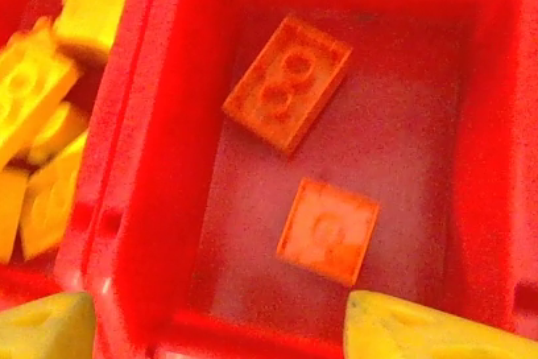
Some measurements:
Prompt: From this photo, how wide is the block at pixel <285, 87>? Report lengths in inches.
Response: About 1.3 inches.

